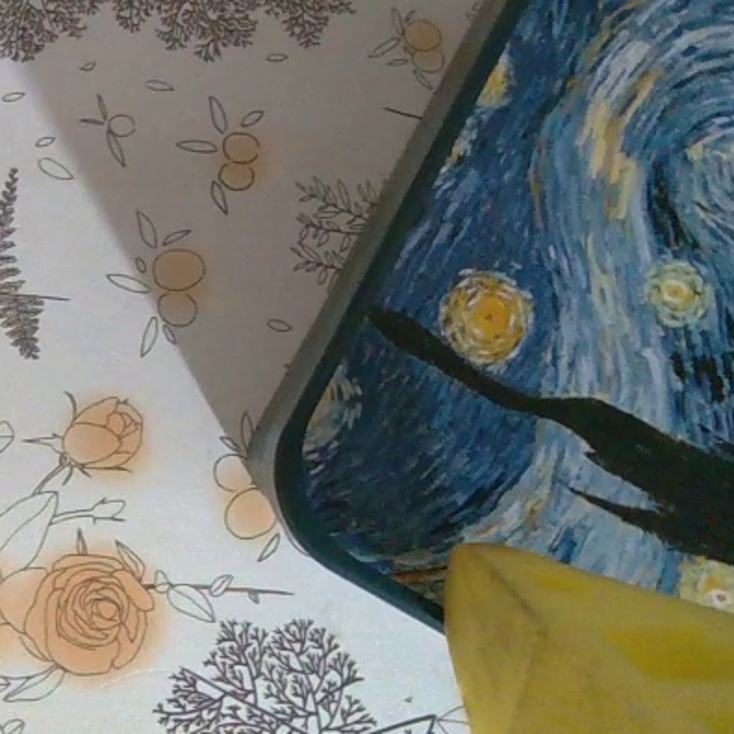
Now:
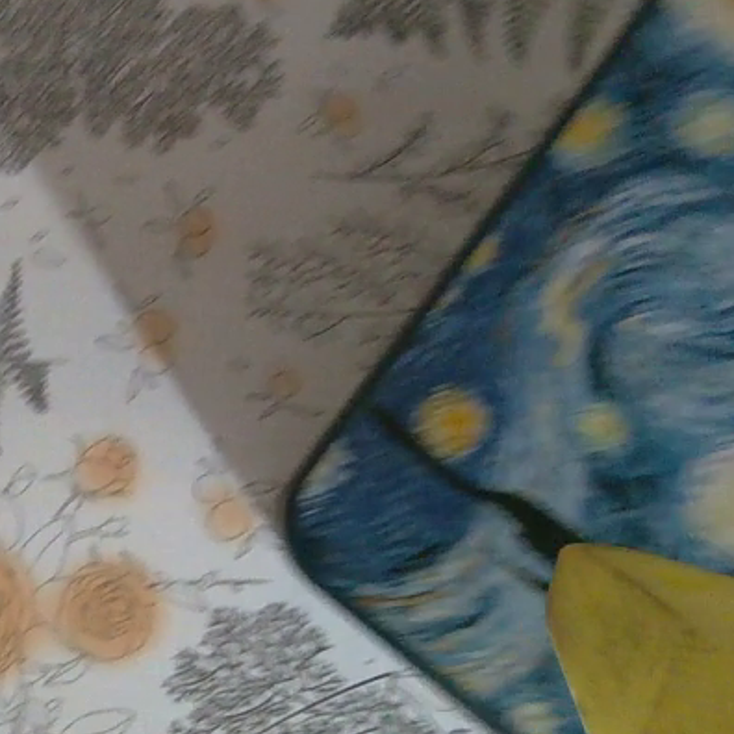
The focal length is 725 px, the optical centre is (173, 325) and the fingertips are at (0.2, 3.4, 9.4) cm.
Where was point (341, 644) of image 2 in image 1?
[375, 676]
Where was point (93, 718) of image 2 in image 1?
out of view
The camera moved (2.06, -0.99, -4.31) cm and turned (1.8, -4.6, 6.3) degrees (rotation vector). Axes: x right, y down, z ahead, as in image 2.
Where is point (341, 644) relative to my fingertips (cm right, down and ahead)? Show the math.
Same point in image 1: (375, 676)
Lens distortion: small
Without the rotation = (375, 676) rotated by (-1.8, 4.6, -6.3) degrees = (484, 686)
Shift in x = 484 - 341 = 143 px
Pixels from centre = 484 - 173 = 311 px
Depth = (focal length * move right - pixels from centre * move ahead) / shift = (725 * 2.06 - 311 * (-4.31)) / 143 = (1493.5 - (-1340.41)) / 143 = 2833.91 / 143 = 19.8 cm
Right of the camera = (x - centre x) * depth / focal length = (341 - 173) * 19.8 / 725 = 4.6 cm
Down from the camera = (y - centre y) * depth / focal length = (644 - 325) * 19.8 / 725 = 8.7 cm
Offset = (right, down, depth) - fingertips = (4.6, 8.7, 19.8) - (0.2, 3.4, 9.4) = (4.4, 5.3, 10.4) cm
If I closed now, would that point be between the fingertips? no
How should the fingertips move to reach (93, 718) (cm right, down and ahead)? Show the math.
Same point in image 1: out of view, so can't triangulate
Depth by eye: about 19.7 cm
Right of the camera = (x - centre x) * depth / focal length = (93 - 173) * 19.7 / 725 = -2.2 cm
Down from the camera = (y - centre y) * depth / focal length = (718 - 325) * 19.7 / 725 = 10.7 cm
Offset = (right, down, depth) - fingertips = (-2.2, 10.7, 19.7) - (0.2, 3.4, 9.4) = (-2.4, 7.3, 10.3) cm
If I closed now, would that point be between the fingertips? no
